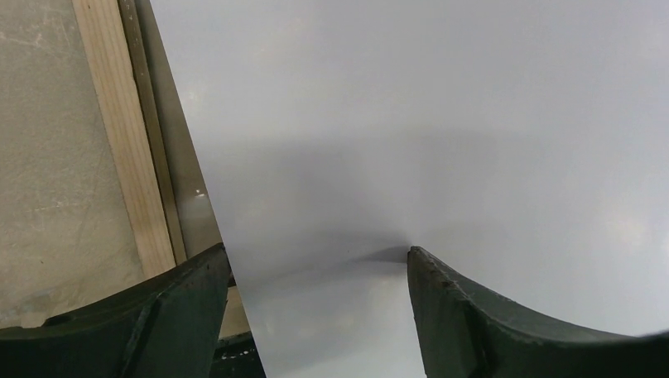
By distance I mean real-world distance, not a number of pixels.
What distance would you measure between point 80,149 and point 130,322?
0.125 m

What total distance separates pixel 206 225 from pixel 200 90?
9.3 centimetres

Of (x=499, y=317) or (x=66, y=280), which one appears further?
(x=66, y=280)

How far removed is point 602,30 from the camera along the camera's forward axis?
13.5 centimetres

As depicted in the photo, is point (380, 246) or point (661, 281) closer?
point (380, 246)

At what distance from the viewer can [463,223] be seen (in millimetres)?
149

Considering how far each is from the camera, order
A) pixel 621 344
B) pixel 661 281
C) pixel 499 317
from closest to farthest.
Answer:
pixel 621 344
pixel 499 317
pixel 661 281

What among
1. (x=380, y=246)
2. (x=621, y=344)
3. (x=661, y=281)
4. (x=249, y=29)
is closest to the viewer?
(x=621, y=344)

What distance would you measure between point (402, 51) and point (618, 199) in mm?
118

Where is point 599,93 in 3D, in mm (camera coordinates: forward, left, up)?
(141, -107, 39)

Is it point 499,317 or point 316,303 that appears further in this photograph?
point 316,303

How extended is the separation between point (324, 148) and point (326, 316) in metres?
0.074

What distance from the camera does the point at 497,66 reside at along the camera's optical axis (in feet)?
0.439

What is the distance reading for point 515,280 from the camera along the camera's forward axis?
0.521 ft

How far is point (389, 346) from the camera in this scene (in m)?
0.163

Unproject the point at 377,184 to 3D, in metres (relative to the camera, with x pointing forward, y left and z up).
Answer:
(0.140, -0.017, 0.002)

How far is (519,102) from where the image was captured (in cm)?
13.8

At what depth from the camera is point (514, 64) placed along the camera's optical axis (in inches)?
5.29

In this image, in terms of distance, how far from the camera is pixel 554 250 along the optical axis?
0.157 m

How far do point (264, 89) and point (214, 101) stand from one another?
1.8cm

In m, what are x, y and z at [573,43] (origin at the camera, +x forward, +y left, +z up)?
(0.135, -0.092, 0.056)

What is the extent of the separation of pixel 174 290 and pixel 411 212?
0.092m

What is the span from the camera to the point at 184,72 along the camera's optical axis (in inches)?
4.77
